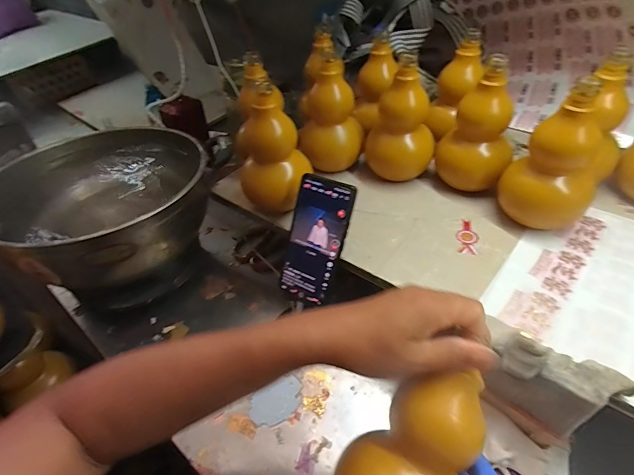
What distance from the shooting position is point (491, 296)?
0.40 m

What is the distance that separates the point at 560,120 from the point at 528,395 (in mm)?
289

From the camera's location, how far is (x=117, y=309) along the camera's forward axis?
0.52 m

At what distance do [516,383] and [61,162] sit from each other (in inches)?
27.44

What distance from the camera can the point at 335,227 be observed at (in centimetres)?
44.5

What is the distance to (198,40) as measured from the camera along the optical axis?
36.97 inches

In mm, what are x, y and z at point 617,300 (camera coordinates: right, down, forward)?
(314, 66, 379)

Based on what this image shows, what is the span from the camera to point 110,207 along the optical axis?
0.52 meters

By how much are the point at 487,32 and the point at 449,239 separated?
47.4cm

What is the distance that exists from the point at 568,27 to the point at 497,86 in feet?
0.78

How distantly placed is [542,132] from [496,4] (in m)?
0.38

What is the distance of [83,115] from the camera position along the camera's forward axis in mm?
1023

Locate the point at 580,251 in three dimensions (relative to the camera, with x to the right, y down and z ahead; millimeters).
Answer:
(314, 17, 433)

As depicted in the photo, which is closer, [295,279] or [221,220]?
[295,279]

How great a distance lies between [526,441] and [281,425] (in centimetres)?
26.5

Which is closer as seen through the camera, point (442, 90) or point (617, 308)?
point (617, 308)

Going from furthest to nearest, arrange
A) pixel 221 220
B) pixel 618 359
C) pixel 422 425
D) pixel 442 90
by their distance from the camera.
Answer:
pixel 221 220, pixel 442 90, pixel 618 359, pixel 422 425

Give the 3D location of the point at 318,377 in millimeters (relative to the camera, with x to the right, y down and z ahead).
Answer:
(2, 185, 479)

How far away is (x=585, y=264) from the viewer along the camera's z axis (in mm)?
418

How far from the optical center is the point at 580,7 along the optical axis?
1.687 ft

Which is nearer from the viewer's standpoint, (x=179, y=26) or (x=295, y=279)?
(x=295, y=279)

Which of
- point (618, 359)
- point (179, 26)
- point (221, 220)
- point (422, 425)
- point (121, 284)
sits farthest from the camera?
point (179, 26)

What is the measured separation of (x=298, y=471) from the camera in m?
0.40
